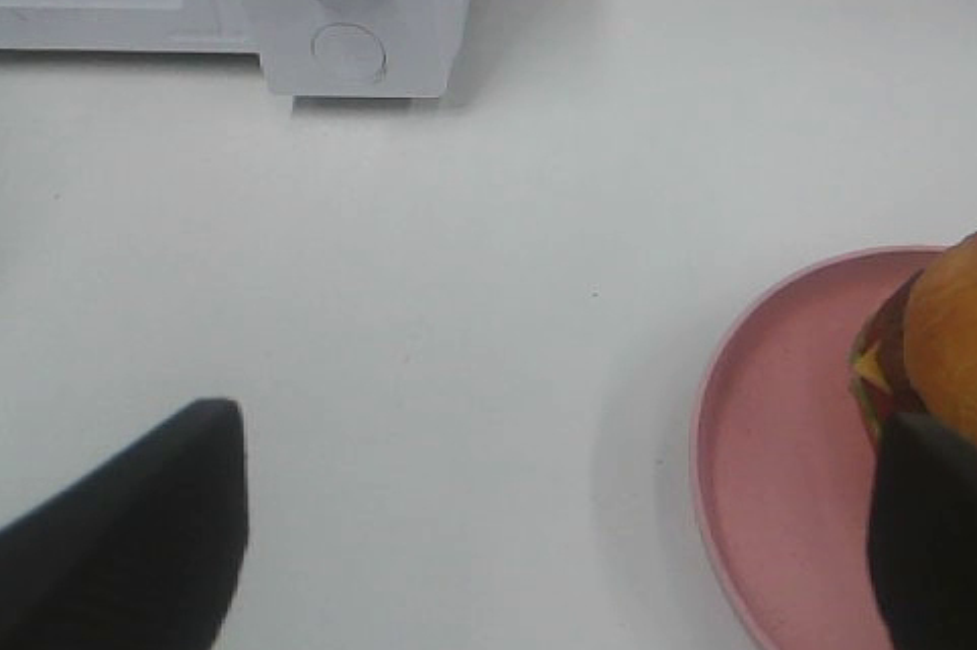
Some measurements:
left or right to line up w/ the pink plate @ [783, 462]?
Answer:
right
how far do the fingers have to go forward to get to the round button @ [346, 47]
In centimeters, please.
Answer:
around 40.0 centimeters
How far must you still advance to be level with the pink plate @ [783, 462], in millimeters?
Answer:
around 220 millimeters
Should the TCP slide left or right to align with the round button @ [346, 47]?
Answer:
left
